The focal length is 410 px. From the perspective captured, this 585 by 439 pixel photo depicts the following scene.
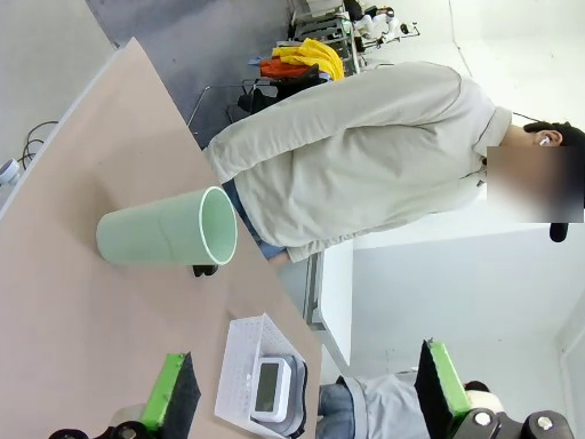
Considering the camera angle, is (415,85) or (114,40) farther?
(114,40)

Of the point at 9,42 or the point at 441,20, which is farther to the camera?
the point at 441,20

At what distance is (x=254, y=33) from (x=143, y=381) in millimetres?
4005

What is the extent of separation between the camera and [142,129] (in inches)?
23.14

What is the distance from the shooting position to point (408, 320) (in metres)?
3.16

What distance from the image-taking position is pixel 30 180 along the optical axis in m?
0.38

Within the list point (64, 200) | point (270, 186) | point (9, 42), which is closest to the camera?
point (64, 200)

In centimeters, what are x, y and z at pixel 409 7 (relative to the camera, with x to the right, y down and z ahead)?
(162.6, -296.1, 509.0)

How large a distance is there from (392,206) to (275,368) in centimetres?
47.1

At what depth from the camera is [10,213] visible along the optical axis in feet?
1.15

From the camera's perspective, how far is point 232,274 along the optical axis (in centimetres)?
83.2

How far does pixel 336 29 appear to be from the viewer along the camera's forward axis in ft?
17.19

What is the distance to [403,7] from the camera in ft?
16.82

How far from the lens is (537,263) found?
241.4 cm

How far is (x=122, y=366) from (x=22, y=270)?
0.20 m

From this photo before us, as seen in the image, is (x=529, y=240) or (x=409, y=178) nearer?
(x=409, y=178)

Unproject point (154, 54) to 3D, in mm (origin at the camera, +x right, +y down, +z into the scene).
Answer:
(-792, -971, 2189)

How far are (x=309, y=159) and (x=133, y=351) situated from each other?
1.949 feet

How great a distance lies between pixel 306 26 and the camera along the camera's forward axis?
17.869 feet

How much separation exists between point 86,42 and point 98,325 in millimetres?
1608

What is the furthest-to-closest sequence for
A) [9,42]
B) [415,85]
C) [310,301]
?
[310,301] → [9,42] → [415,85]

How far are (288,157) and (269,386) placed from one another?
0.52 m

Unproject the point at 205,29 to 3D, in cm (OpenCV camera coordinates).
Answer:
(-64.8, -144.2, 285.0)
